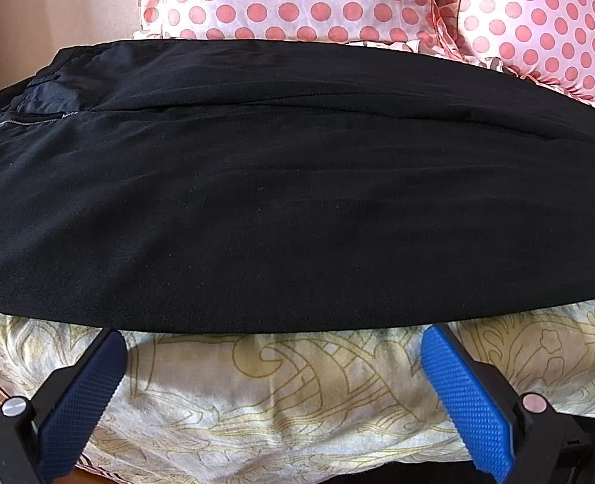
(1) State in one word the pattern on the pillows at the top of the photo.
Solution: Dotted
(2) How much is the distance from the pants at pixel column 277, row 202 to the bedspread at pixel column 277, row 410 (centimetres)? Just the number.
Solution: 9.2
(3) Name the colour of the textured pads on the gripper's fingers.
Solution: Bright blue
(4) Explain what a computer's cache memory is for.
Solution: It keeps frequently used data close to the processor so it can be accessed faster.
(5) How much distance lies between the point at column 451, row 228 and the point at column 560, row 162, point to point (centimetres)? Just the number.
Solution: 16.3
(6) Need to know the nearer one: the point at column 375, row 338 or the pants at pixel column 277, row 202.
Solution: point at column 375, row 338
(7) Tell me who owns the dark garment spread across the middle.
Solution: Can't tell from the photo
